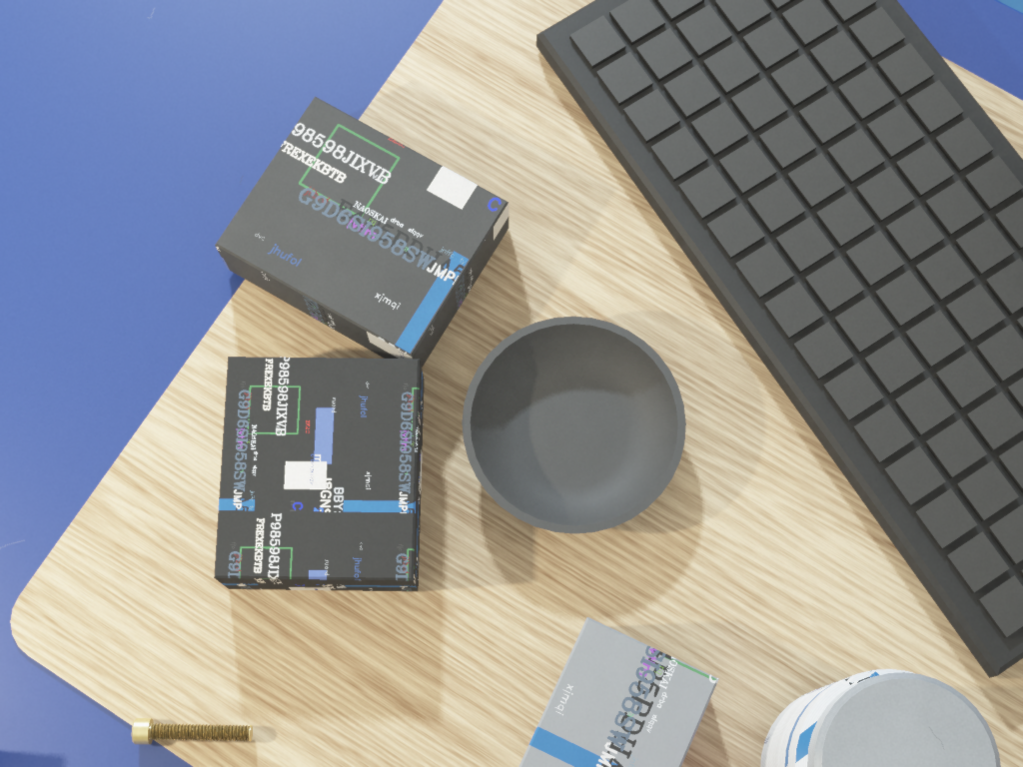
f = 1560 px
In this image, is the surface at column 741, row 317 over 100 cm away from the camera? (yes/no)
No
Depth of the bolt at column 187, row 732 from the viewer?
55.8 cm
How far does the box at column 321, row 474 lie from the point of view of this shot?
55.8 cm
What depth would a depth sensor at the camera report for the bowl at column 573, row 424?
59.0 cm
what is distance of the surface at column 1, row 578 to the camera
58.1 cm
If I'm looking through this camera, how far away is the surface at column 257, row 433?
56.2 cm
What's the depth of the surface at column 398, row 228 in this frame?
58.4 cm
